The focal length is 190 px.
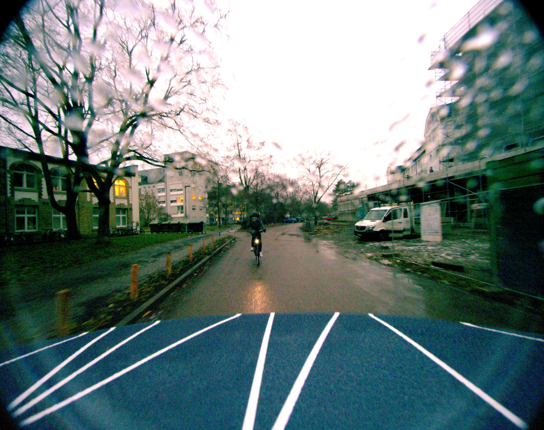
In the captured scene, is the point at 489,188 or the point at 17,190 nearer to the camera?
the point at 489,188

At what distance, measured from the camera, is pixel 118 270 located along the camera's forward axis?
611 centimetres

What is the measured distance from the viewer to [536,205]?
3.01m

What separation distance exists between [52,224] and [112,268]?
60.3ft

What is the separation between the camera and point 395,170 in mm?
72662

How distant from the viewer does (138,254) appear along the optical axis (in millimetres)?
8679

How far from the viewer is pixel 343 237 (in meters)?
14.9

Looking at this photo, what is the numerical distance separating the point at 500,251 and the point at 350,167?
2214cm

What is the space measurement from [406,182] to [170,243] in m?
27.1

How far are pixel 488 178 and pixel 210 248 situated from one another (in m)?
10.4

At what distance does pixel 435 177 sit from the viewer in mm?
20300

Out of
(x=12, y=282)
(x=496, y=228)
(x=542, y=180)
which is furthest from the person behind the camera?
(x=12, y=282)

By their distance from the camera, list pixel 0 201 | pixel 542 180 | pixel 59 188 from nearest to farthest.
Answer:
1. pixel 542 180
2. pixel 0 201
3. pixel 59 188

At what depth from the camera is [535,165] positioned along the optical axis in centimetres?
384

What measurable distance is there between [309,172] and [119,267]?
25.7m

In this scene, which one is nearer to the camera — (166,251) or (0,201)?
(166,251)

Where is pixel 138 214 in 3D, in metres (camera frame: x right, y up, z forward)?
(-17.11, 0.38, 24.33)

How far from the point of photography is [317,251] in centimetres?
977

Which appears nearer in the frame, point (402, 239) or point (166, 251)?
point (166, 251)

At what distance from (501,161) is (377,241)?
41.0 feet

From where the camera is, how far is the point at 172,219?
171ft

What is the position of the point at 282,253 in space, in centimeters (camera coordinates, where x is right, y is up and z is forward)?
(46, -178, 947)

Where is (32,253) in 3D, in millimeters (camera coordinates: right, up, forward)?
(-12070, -1821, 9581)
